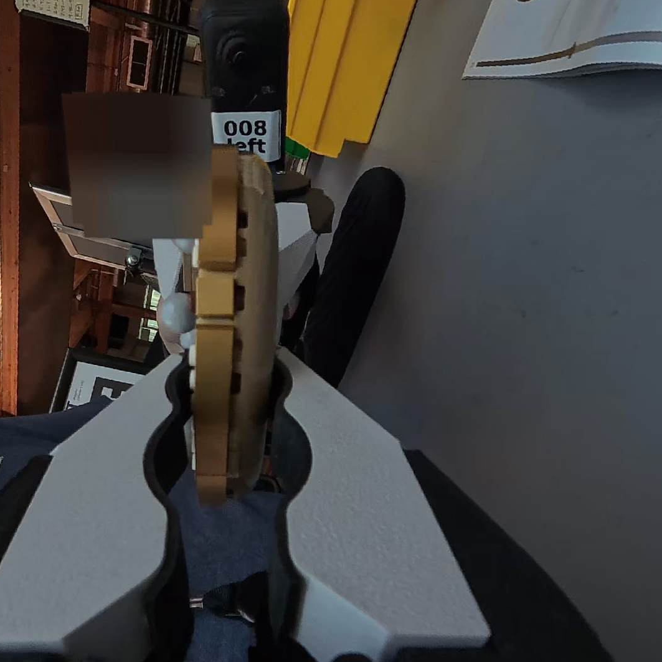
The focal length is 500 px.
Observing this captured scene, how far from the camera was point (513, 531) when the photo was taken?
177 millimetres

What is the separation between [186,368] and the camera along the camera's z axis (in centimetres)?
11.9

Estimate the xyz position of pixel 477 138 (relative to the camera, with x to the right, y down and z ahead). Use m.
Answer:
(0.067, -0.093, 0.292)

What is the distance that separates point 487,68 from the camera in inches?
11.96

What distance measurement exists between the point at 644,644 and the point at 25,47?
18.870 feet

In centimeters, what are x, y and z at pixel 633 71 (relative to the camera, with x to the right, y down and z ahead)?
(9.0, -7.8, 19.5)

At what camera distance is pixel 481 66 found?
31.3cm

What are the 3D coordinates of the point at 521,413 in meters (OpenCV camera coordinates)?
(0.063, 0.032, 0.192)

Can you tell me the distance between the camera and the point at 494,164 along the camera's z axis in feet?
0.88

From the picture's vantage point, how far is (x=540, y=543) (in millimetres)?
164

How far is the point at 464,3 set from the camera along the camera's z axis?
0.37 metres

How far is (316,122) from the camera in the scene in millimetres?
506

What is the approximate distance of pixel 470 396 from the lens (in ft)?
0.74
